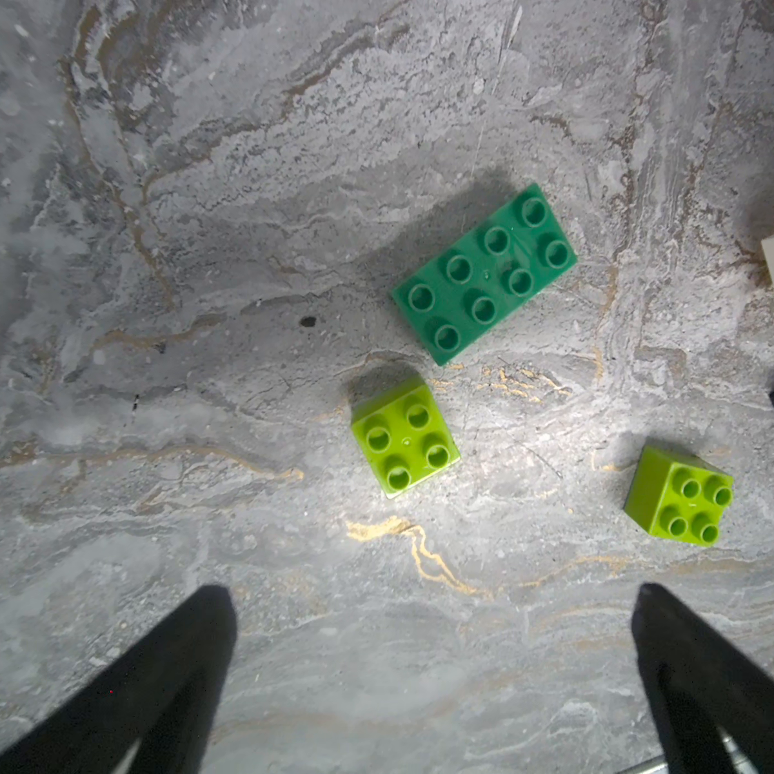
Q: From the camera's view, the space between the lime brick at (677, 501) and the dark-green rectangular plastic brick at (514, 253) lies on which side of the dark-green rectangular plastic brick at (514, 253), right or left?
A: right
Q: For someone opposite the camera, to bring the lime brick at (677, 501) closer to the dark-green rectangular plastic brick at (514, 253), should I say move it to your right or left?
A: right
